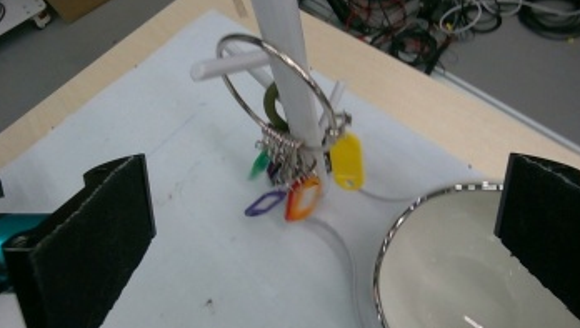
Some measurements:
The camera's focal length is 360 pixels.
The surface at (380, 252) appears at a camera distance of 23 centimetres.
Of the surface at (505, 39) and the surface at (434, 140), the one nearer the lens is the surface at (434, 140).
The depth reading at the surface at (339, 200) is 32 centimetres.
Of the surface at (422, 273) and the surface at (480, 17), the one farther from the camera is the surface at (480, 17).
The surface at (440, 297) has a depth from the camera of 27 centimetres.
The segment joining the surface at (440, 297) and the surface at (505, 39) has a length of 121 centimetres.
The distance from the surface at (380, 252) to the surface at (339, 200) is 10 centimetres.
